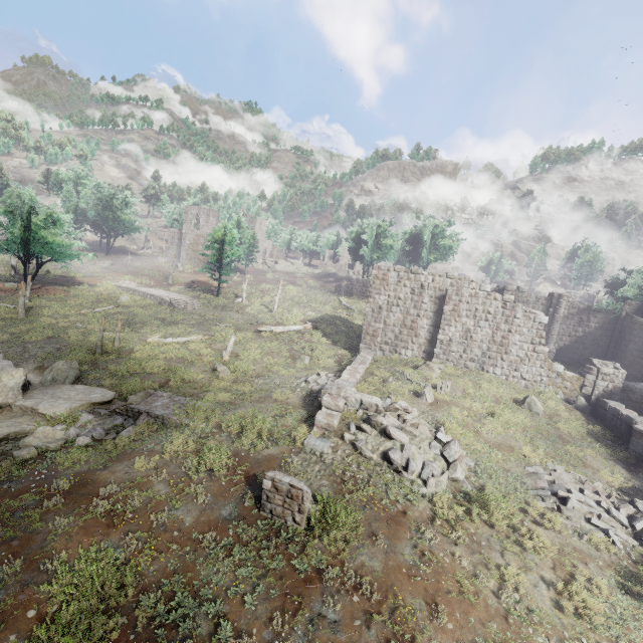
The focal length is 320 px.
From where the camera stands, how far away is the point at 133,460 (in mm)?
10180

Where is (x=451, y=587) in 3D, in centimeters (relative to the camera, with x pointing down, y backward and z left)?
(653, -790, -320)

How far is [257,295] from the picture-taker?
42.4 metres

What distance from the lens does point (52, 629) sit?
219 inches

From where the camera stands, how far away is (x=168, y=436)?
38.6 feet

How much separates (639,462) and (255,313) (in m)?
30.2

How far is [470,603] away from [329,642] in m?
3.63

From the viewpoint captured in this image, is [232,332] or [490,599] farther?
[232,332]

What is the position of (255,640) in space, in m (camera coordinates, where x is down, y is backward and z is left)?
(6.29, -6.34, 1.30)

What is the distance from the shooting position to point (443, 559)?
857 centimetres

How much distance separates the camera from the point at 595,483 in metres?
12.4

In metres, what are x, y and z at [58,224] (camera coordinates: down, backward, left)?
(-10.63, -35.25, 28.81)

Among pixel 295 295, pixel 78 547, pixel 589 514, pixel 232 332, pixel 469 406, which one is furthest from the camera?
pixel 295 295

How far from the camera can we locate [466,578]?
8.16m

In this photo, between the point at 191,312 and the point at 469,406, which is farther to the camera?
the point at 191,312

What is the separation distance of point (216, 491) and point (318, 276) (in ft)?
166

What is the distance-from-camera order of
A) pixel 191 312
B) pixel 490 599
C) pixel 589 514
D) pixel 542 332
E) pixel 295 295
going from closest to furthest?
pixel 490 599 → pixel 589 514 → pixel 542 332 → pixel 191 312 → pixel 295 295

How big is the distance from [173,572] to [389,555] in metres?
5.16

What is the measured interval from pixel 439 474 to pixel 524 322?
13.8 m

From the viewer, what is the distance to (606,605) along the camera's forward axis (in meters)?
8.27

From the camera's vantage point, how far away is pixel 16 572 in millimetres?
6637

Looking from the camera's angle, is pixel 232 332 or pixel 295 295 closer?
pixel 232 332

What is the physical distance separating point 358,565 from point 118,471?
24.0ft
